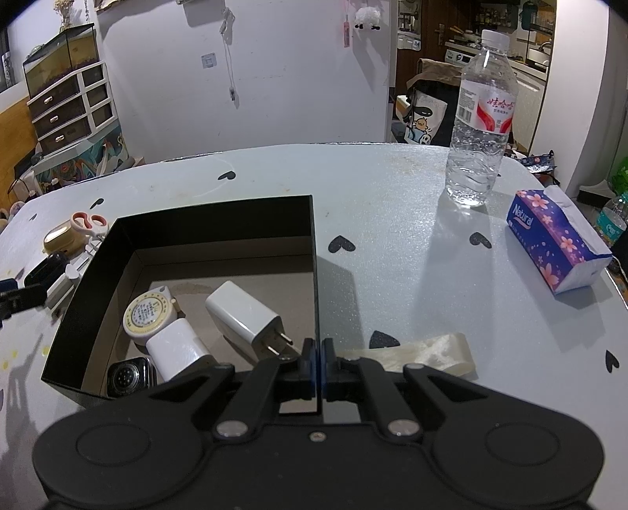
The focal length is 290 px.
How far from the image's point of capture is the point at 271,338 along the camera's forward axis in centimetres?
19.0

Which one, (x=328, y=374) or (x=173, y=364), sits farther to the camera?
(x=173, y=364)

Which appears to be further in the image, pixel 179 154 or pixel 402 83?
pixel 402 83

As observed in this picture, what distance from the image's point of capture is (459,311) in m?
0.24

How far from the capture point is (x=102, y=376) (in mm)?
191

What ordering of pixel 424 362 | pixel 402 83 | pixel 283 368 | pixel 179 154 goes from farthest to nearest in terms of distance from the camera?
pixel 402 83 → pixel 179 154 → pixel 424 362 → pixel 283 368

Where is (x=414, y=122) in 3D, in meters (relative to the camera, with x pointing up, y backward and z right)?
(0.594, -1.008, 0.370)

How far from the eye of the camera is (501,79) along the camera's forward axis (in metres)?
0.22

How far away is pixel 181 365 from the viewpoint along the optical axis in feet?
0.59

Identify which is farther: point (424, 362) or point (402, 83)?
point (402, 83)

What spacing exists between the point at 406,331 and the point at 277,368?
0.544 ft

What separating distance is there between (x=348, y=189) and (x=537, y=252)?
246mm

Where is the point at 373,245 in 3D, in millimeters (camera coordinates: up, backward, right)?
(27, -296, 54)

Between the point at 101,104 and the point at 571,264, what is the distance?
1.44m

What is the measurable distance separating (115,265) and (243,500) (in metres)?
0.28

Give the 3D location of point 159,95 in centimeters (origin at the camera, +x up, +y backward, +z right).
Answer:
(71.6, -89.3, -65.6)

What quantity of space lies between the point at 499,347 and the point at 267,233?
230 mm

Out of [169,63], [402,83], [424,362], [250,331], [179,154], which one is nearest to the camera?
[250,331]

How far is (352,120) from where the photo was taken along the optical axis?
41.10 inches

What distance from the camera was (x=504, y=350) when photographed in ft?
0.68

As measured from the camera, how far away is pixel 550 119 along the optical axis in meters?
1.14

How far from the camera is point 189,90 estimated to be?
90.0 centimetres

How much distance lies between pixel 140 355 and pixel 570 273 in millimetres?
409
